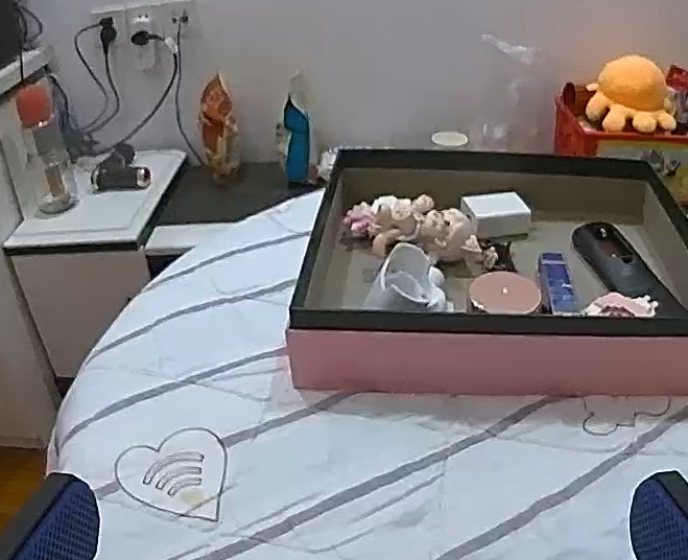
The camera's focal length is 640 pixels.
Out of the spot at pixel column 569, row 506 and the spot at pixel column 235, row 4, closest to the camera is the spot at pixel column 569, row 506.
The spot at pixel column 105, row 186 appears at a camera distance of 4ft.
The spot at pixel column 326, row 12 is at a depth of 4ft.
The depth gap between the spot at pixel column 519, row 333 and the farther spot at pixel column 600, row 27 is 3ft.
The distance between the lens and the spot at pixel column 5, row 228 is 4ft.
The spot at pixel column 519, row 333 lies at a distance from the spot at pixel column 5, row 228 of about 4ft.
